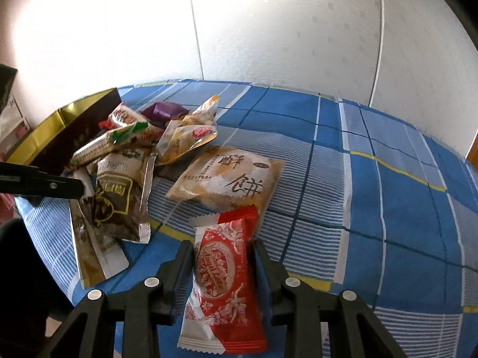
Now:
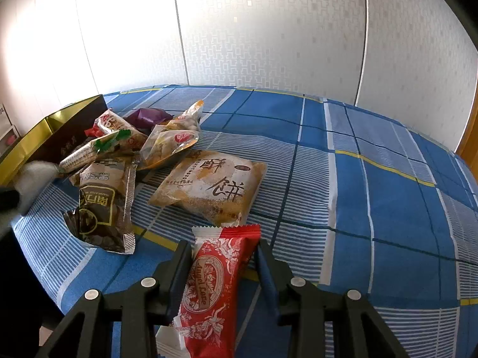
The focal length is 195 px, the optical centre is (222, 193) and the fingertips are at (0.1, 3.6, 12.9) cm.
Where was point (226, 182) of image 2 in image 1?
[245, 179]
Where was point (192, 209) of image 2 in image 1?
[210, 205]
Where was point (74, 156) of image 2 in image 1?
[89, 147]
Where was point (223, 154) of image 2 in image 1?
[241, 150]
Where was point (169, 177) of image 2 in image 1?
[186, 171]
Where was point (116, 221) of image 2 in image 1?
[132, 210]
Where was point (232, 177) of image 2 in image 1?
[251, 174]
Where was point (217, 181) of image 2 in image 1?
[236, 178]
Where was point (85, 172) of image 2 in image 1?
[103, 161]
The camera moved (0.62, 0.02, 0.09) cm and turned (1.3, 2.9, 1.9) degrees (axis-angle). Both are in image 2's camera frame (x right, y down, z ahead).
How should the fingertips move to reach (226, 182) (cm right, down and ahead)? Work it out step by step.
Match in image 1: (245, 179)
Lens distortion: small
Corrected for the turn = (245, 179) rotated by (-1.3, -2.9, -1.9) degrees = (235, 183)
Shift in x = 235 - 226 = 9 px, too small to triangulate
Estimated depth ≈ 14.2 cm
Right of the camera = (x - centre x) * depth / focal length = (226 - 222) * 14.2 / 195 = 0.3 cm
Down from the camera = (y - centre y) * depth / focal length = (182 - 193) * 14.2 / 195 = -0.8 cm
From the fingertips = (right, down, depth) - fingertips = (0.3, -0.8, 14.2) - (0.1, 3.6, 12.9) = (0.2, -4.4, 1.3) cm
Between the fingers? no
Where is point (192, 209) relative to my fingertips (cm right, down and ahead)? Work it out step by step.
Match in image 1: (210, 205)
Lens distortion: small
Corrected for the turn = (210, 205) rotated by (-1.3, -2.9, -1.9) degrees = (201, 210)
Shift in x = 201 - 192 = 9 px, too small to triangulate
Estimated depth ≈ 14.0 cm
Right of the camera = (x - centre x) * depth / focal length = (192 - 222) * 14.0 / 195 = -2.2 cm
Down from the camera = (y - centre y) * depth / focal length = (209 - 193) * 14.0 / 195 = 1.1 cm
From the fingertips = (right, down, depth) - fingertips = (-2.2, 1.1, 14.0) - (0.1, 3.6, 12.9) = (-2.3, -2.5, 1.1) cm
Between the fingers? no
